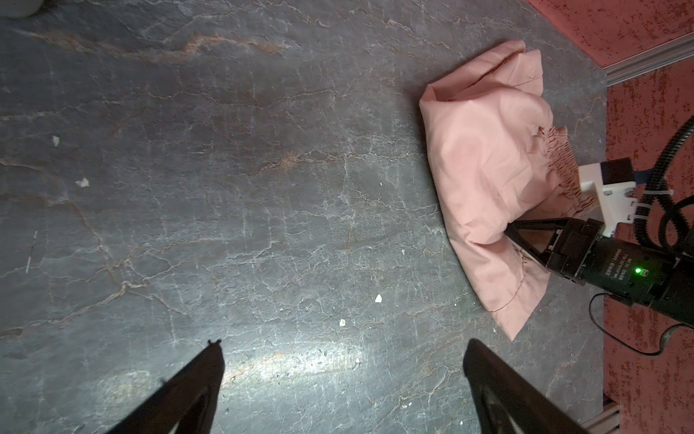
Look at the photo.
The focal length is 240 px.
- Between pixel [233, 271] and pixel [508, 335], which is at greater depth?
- pixel [508, 335]
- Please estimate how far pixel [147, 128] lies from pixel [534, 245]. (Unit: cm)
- 45.8 cm
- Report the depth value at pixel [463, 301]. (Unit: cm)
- 33.5 cm
